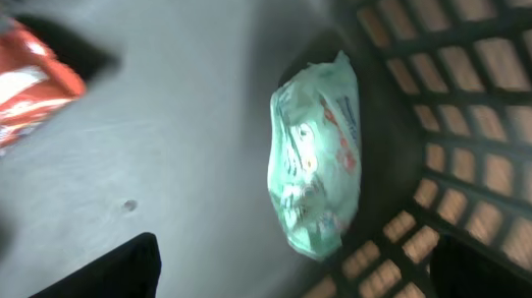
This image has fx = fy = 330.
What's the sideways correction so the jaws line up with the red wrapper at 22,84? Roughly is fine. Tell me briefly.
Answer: About 0.12 meters left, I think.
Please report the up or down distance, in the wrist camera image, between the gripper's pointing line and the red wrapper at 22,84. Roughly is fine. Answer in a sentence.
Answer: Shift 0.03 meters up to line up.
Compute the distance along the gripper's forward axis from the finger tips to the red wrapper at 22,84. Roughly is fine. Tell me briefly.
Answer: About 0.07 meters along the axis.
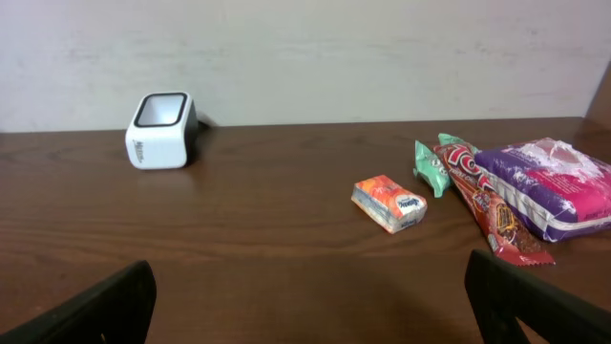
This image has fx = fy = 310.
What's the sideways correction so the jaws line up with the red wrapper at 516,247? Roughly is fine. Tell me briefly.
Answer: About 0.21 meters right, I think.
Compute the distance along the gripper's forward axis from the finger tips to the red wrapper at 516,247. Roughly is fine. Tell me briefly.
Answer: About 0.18 meters along the axis.
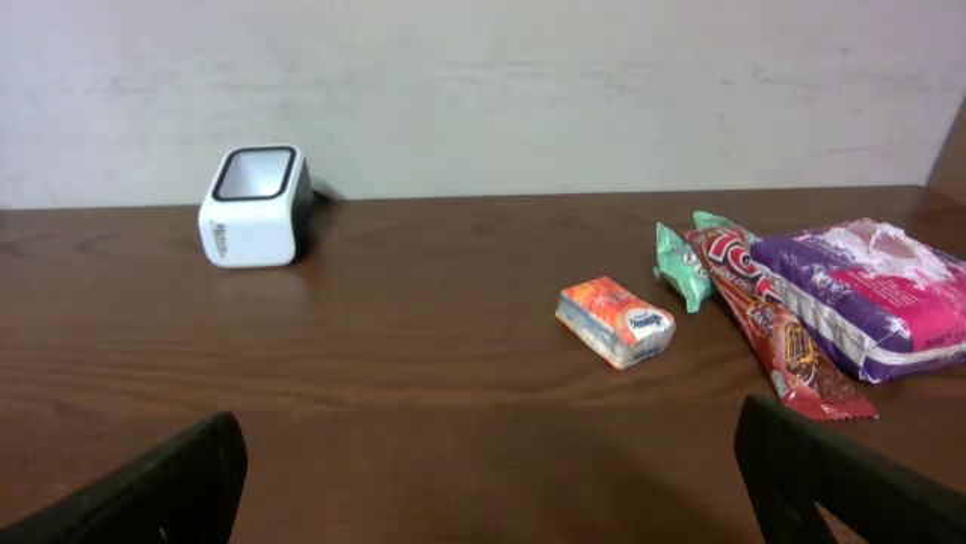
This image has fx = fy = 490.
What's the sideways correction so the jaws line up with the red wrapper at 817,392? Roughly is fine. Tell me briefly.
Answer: About 0.21 meters right, I think.
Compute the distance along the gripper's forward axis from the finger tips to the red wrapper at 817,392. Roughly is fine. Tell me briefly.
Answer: About 0.18 meters along the axis.
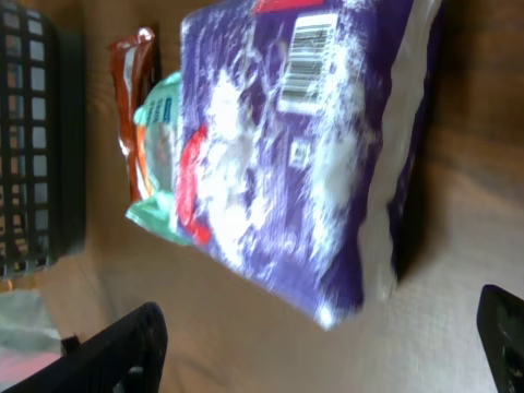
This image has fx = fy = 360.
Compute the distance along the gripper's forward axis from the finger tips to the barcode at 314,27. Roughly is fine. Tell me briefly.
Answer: About 0.05 meters along the axis.
